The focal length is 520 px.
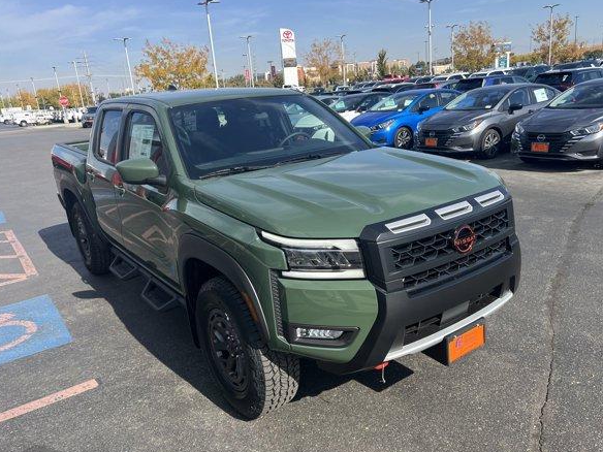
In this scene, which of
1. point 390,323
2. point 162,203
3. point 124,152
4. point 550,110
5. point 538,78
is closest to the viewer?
point 390,323

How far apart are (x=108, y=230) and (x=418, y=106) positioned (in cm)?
1066

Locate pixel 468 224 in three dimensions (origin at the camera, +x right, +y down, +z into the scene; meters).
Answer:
(0.88, -0.01, 2.73)

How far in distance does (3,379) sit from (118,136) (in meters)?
2.07

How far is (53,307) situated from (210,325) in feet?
8.85

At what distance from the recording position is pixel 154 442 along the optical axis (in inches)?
115

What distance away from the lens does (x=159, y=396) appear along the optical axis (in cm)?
338

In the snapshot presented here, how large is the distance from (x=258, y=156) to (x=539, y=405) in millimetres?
2347

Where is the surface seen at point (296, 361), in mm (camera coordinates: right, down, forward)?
(-26, 762, 2887)

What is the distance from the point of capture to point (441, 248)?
104 inches

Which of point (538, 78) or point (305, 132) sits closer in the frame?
point (305, 132)

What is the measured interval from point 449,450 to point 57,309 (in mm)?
3954

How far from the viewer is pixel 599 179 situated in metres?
8.78

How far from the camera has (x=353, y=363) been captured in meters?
2.56

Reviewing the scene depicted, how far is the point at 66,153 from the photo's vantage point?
6046 mm

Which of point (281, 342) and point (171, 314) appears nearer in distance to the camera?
point (281, 342)

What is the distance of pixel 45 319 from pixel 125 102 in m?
2.15

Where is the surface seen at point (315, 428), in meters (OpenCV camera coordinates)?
(0.08, 1.16, 2.94)

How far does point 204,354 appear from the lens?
3.34 meters

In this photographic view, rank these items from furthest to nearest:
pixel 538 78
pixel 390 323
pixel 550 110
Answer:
pixel 538 78 > pixel 550 110 > pixel 390 323

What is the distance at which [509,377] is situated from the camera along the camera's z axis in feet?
10.7

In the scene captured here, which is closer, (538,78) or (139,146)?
(139,146)

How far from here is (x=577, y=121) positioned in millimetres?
9240
